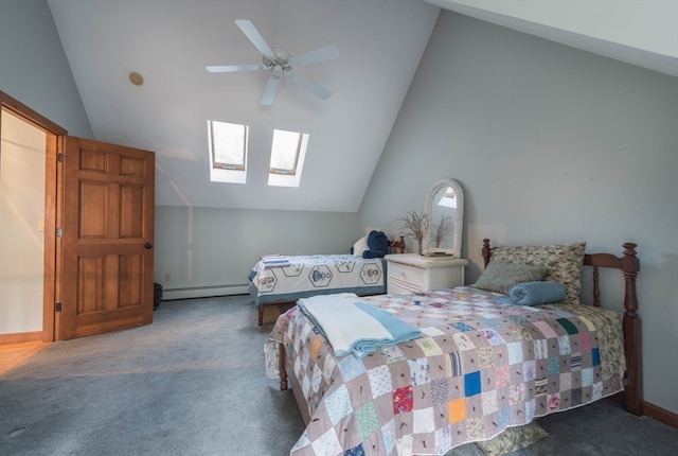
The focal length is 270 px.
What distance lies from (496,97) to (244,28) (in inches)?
92.1

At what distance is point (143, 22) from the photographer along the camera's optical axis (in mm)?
2852

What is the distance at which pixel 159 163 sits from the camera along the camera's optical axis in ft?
13.1

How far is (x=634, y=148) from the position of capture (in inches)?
70.5

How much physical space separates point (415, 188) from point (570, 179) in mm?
1826

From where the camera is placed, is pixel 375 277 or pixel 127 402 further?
pixel 375 277

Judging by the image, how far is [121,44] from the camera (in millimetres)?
2961

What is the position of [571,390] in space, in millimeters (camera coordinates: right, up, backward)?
(1293, -904, -1527)

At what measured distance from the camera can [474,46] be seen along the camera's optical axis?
291cm

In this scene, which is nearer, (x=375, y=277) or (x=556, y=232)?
(x=556, y=232)

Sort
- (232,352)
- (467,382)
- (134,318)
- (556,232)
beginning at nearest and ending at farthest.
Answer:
(467,382), (556,232), (232,352), (134,318)

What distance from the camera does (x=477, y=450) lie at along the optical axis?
1.45 metres

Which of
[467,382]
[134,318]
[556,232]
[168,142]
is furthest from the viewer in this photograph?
[168,142]

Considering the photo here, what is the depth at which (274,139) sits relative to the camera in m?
4.39

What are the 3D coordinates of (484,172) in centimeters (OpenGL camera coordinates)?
(148, 57, -279)

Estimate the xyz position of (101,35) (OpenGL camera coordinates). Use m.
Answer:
(-2.49, 2.02, -2.88)

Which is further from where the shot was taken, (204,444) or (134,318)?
(134,318)

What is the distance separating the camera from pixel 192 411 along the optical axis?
173cm

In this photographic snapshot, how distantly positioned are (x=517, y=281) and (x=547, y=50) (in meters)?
1.89

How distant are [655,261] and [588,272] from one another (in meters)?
0.36

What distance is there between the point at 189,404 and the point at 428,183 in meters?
3.25

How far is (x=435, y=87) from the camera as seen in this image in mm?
3457

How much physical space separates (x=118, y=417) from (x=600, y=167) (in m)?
3.58
